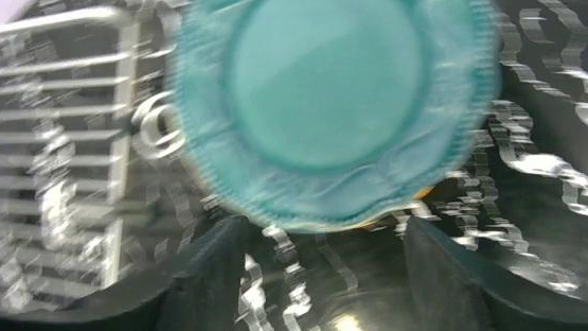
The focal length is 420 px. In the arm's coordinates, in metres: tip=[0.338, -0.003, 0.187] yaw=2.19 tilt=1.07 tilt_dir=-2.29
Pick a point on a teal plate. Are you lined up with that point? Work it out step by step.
Teal plate: pixel (336, 75)
Going straight down, the gripper lands at: (420, 230)
Gap right in the image ≈ -0.034 m
Gap up in the image ≈ 0.098 m
Image right, in the arm's axes = (cos(yaw), sin(yaw)) = (cos(2.19), sin(2.19)) = (-0.580, 0.814)
Image up, in the arm's axes = (-sin(yaw), cos(yaw)) = (-0.814, -0.580)
Move = gap right · image right + gap up · image up = -0.034 · (-0.580, 0.814) + 0.098 · (-0.814, -0.580) = (-0.060, -0.085) m
Goal = tip + move = (0.338, -0.003) + (-0.060, -0.085) = (0.278, -0.088) m
Length of the move = √((-0.060)² + (-0.085)²) = 0.104 m
Lined up (within 0.02 m)? 0.104 ≥ 0.02, so no
